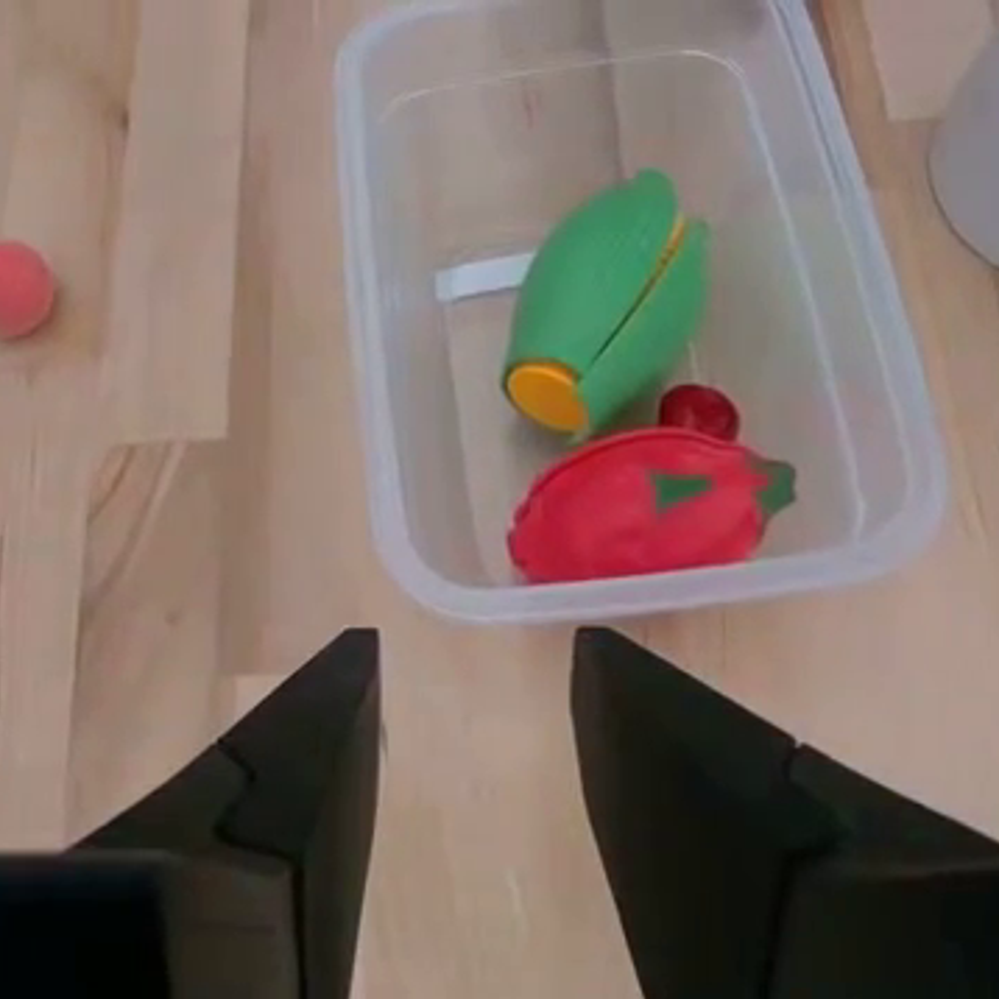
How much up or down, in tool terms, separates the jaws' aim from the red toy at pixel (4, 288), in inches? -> Shift 0.7 inches up to line up.
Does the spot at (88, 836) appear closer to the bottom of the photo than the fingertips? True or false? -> True.
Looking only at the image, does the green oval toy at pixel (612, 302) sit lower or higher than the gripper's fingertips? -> In the image, the green oval toy at pixel (612, 302) appears higher than the gripper's fingertips.
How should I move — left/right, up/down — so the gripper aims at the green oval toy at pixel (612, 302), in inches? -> I'd say 1.8 inches right and 0.9 inches up.
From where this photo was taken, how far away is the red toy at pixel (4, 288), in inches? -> Maybe 12.0 inches.
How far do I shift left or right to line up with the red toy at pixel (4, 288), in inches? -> My estimate is 5.8 inches left.
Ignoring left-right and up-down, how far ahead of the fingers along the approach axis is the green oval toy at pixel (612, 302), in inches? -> Approx. 6.1 inches.
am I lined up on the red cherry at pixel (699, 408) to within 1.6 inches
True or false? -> false
